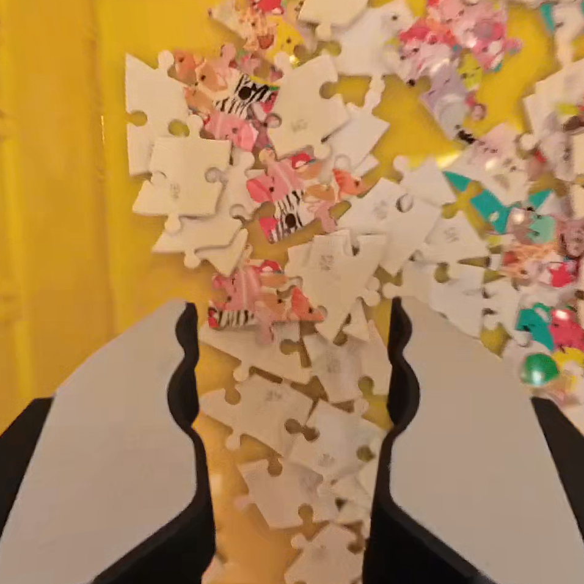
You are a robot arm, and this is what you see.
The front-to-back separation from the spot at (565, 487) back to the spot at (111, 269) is 10.8 centimetres.
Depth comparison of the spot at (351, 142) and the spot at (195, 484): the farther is the spot at (351, 142).
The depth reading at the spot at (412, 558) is 6.6 centimetres.
